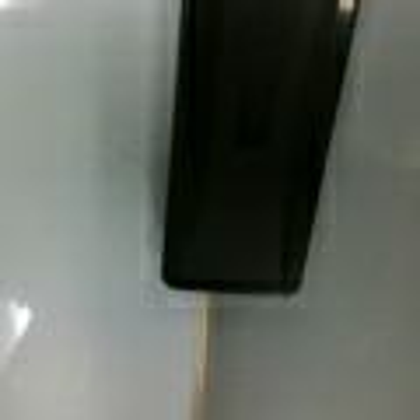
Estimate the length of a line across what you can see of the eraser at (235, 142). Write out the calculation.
Actual span ≈ 4.8 cm
Edge pixels: (171, 137), (328, 150)
Apparent span = √((328 − 171)² + (150 − 137)²) = 158 px
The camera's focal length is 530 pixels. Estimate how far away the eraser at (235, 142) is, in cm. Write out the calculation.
Depth = focal length × actual span ÷ apparent span = 530 × 4.8 ÷ 158 = 16.1 cm
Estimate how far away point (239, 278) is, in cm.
17.9
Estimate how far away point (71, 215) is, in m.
0.201
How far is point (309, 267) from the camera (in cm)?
22.1
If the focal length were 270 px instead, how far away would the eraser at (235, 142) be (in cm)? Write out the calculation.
Depth = focal length × actual span ÷ apparent span = 270 × 4.8 ÷ 158 = 8.2 cm
